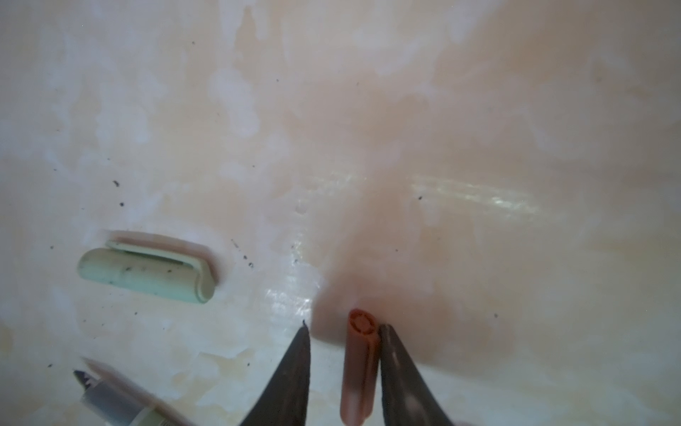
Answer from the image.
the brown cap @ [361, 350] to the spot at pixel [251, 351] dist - 54 mm.
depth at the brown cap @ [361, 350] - 89 mm.
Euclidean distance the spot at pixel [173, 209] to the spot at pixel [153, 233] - 16 mm.
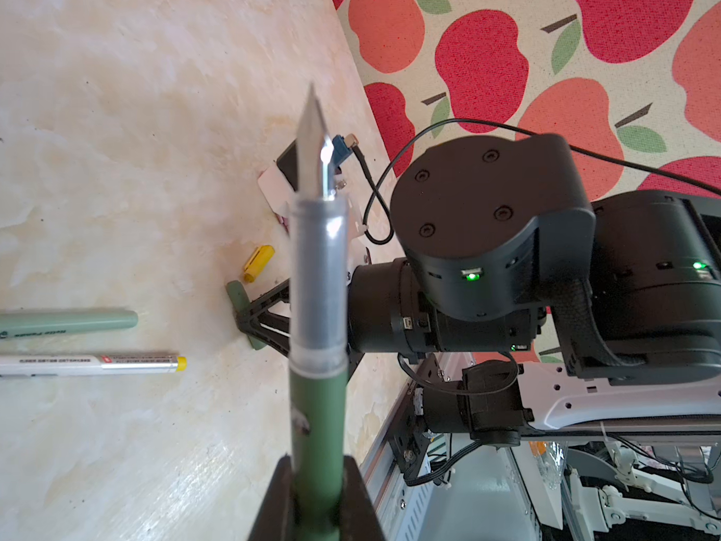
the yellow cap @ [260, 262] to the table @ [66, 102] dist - 173 mm.
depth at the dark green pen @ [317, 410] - 66 mm.
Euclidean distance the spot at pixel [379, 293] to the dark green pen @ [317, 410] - 158 mm.
